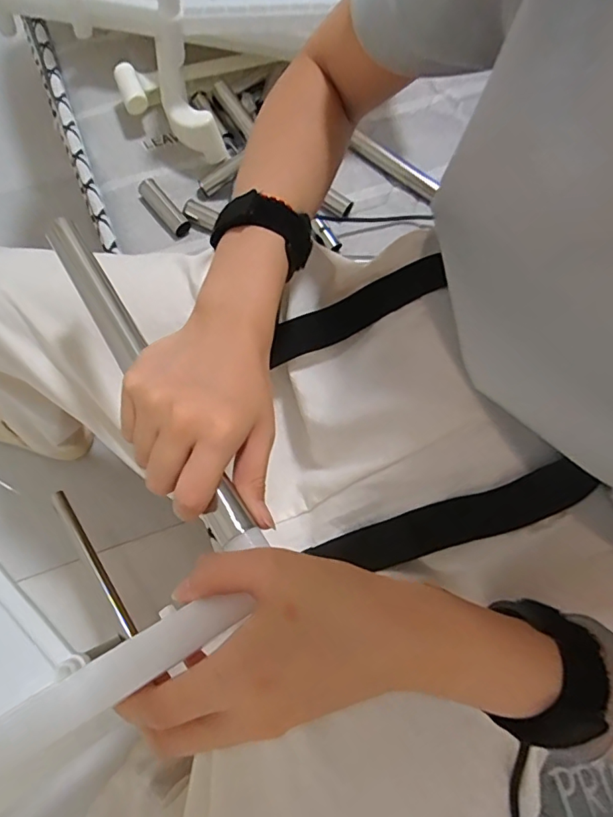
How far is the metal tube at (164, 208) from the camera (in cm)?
57.3
